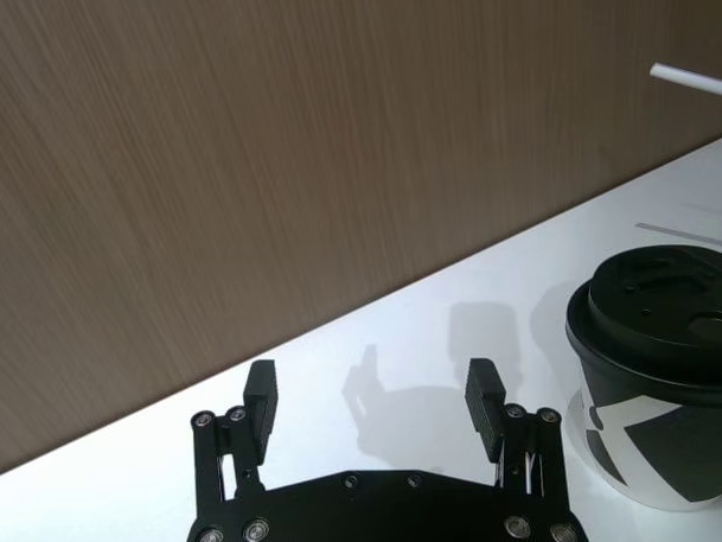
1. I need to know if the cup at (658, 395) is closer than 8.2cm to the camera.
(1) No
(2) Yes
1
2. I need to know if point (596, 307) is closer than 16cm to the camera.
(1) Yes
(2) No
2
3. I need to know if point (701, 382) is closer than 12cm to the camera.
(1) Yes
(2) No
2
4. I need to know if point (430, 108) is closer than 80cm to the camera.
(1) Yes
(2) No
1
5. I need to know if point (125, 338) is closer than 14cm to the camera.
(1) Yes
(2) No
2
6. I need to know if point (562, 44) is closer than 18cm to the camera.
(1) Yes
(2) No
2
